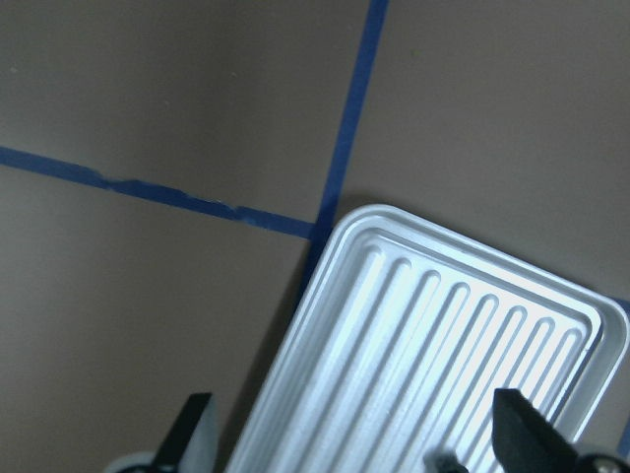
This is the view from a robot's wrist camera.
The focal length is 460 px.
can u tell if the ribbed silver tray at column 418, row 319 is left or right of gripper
Right
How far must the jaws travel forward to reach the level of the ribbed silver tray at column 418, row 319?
125 millimetres
